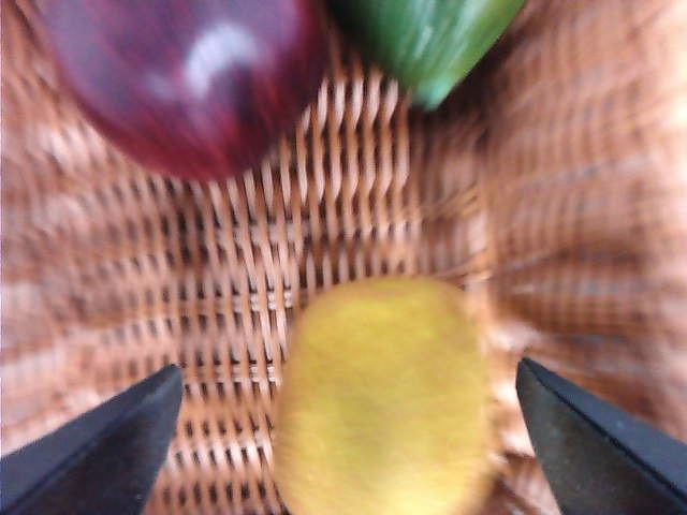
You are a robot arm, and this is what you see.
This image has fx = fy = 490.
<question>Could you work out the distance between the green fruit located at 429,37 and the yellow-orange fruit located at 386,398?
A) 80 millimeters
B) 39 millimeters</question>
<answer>A)</answer>
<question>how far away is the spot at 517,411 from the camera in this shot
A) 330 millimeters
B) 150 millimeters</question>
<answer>B)</answer>
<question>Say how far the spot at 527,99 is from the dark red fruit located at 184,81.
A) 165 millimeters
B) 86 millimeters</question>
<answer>B)</answer>
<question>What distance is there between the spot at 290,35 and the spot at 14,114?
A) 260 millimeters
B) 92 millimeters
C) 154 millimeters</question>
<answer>B)</answer>
